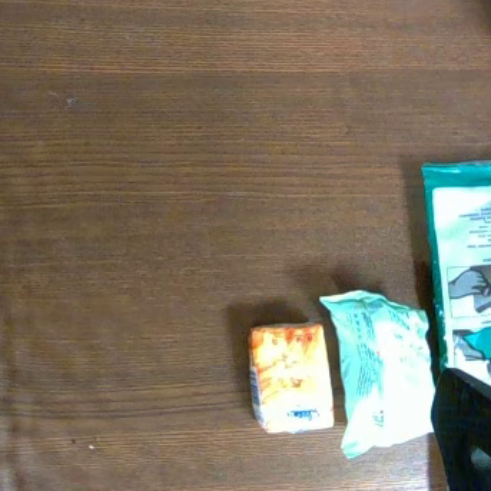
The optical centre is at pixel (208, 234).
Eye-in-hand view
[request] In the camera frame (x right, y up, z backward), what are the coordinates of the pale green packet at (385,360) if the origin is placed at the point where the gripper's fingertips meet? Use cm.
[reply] (12.4, -5.3, -22.5)
